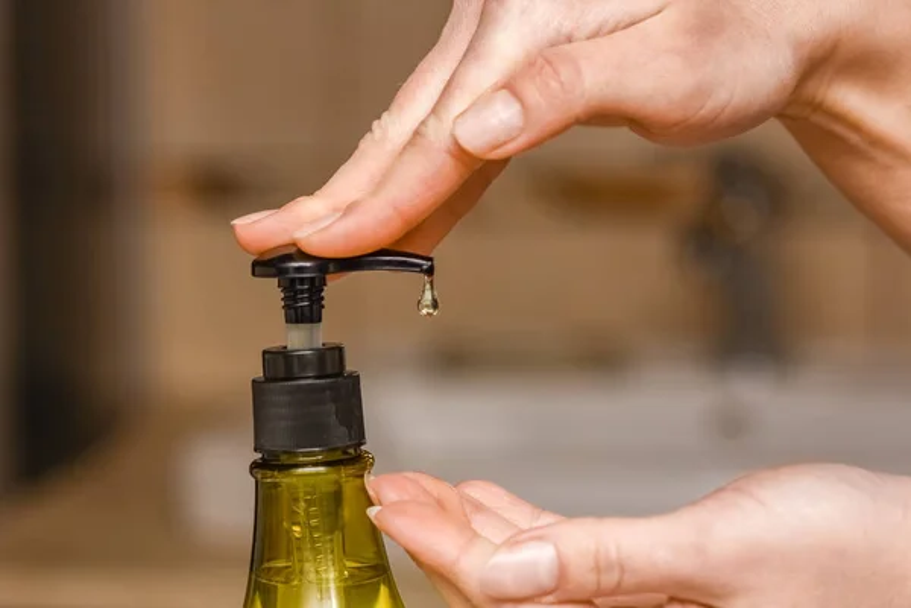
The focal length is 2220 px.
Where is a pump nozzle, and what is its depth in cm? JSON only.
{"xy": [313, 285], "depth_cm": 58.6}
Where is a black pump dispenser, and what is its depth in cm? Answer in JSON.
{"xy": [318, 368], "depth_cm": 59.2}
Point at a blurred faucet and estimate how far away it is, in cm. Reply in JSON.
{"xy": [741, 260], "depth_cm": 146.5}
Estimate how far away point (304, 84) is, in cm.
162.5
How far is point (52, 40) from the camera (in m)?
1.43
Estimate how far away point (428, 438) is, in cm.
147.0
